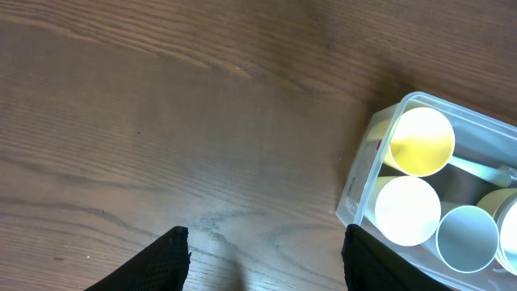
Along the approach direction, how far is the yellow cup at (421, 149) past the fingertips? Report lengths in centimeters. 21.9
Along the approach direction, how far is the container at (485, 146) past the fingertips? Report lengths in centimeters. 25.1
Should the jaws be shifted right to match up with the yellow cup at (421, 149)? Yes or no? Yes.
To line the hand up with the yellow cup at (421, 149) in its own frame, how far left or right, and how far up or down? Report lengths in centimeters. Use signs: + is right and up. (20.0, -7.5)
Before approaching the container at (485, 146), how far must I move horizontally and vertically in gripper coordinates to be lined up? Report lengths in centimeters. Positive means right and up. (31.1, -8.6)
